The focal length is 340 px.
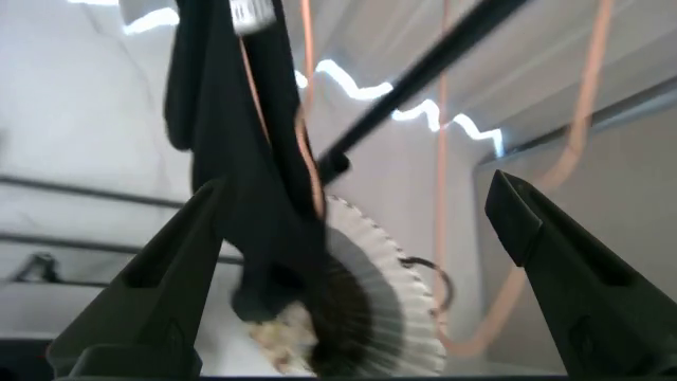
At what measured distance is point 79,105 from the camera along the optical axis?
38.23 inches

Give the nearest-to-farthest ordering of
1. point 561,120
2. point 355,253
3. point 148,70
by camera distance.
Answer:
point 355,253, point 148,70, point 561,120

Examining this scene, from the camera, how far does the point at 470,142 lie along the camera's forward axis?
5.029ft

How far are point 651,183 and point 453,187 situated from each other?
24.81 inches

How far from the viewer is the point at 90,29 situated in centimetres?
102.2

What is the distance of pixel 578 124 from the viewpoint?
1189 millimetres

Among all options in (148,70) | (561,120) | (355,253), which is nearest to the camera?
(355,253)

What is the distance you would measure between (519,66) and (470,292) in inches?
33.59

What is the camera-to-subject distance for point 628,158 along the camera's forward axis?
102.8 centimetres

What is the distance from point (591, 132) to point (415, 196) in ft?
2.068

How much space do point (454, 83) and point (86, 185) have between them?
1234 mm

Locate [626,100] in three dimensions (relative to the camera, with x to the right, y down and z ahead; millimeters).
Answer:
(980, -305, 1142)

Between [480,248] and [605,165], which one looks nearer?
[605,165]

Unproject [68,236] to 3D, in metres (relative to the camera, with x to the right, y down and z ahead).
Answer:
(-0.704, 0.121, 0.887)

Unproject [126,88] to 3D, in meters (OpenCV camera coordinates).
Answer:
(-0.636, -0.309, 1.027)

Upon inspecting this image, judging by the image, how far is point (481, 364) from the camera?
1.317 metres

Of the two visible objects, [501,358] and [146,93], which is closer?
[146,93]

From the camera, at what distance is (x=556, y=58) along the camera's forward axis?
1057 millimetres

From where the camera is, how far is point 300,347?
0.586 metres

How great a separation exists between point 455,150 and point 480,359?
84.9 cm

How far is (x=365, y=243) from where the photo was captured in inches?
32.64

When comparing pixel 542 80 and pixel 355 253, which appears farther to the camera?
pixel 542 80

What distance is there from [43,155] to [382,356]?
1.051 metres
